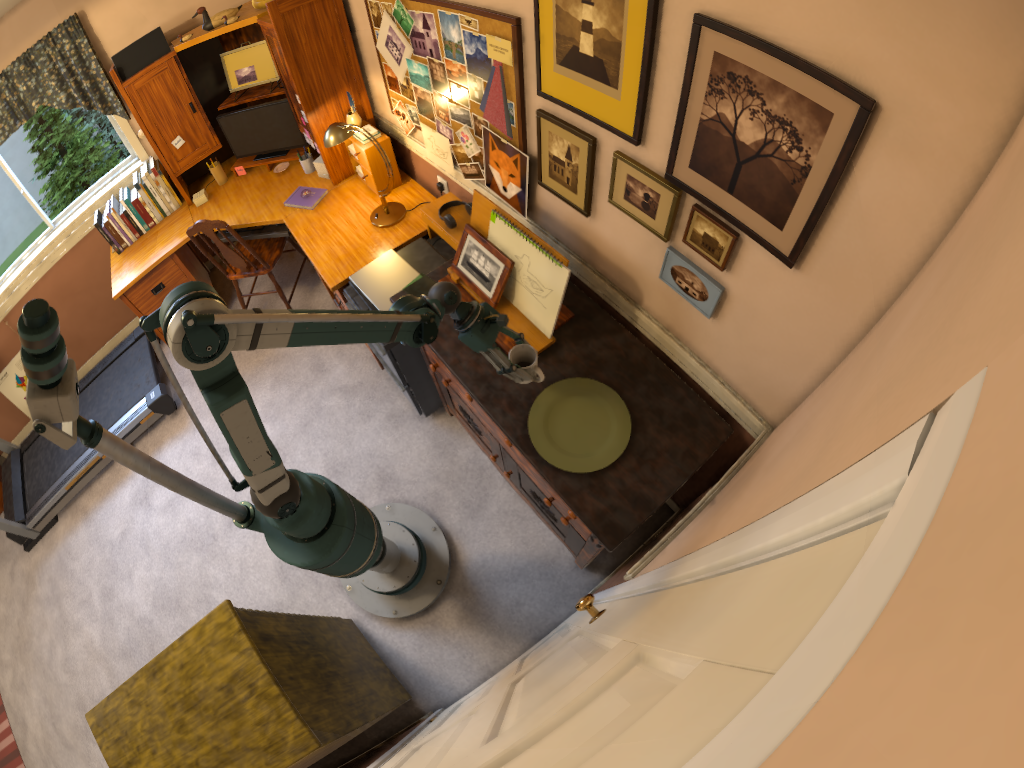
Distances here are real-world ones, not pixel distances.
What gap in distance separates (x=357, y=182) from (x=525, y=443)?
179.9 centimetres

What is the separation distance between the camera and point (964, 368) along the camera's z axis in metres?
0.172

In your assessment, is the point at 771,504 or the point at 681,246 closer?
the point at 771,504

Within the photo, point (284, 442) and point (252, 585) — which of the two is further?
point (284, 442)

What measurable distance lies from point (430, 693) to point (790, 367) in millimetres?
1932

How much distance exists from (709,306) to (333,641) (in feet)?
5.806

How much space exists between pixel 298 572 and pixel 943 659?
246.7 cm

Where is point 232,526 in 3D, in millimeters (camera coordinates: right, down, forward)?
(-1538, 784, 2160)

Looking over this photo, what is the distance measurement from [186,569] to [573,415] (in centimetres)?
233.9

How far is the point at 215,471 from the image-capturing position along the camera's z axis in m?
2.319

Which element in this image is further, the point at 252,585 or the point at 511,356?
the point at 252,585

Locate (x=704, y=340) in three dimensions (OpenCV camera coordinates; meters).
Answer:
(0.544, -0.123, 1.236)

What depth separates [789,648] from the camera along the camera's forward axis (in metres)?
0.169

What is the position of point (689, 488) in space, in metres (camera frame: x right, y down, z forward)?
(0.757, 0.446, 1.853)

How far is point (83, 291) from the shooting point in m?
2.379

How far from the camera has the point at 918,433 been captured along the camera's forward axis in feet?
0.607

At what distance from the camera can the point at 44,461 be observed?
2.177 meters

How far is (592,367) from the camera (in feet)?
4.683

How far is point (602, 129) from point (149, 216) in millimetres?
2921

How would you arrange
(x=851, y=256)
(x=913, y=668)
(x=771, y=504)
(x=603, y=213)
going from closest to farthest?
(x=913, y=668) → (x=771, y=504) → (x=851, y=256) → (x=603, y=213)

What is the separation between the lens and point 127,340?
2.611 meters

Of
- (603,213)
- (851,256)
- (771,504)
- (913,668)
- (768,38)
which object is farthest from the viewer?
(603,213)

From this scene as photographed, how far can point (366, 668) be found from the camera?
5.264 ft
